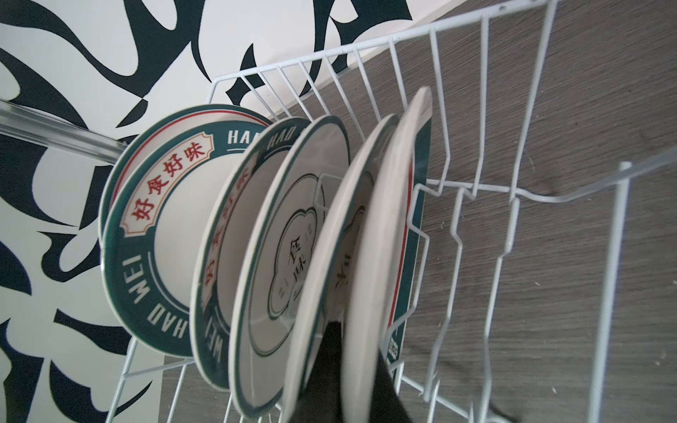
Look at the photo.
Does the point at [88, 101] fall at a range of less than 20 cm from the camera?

No

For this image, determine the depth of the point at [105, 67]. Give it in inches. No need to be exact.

Roughly 13 in.

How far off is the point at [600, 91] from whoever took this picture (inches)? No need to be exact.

Its depth is about 7 in.

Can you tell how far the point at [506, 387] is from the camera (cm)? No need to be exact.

The point at [506, 387] sits about 16 cm away.

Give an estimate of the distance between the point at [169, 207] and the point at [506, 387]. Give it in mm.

It comes to 253 mm.

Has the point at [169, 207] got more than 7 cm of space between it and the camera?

Yes

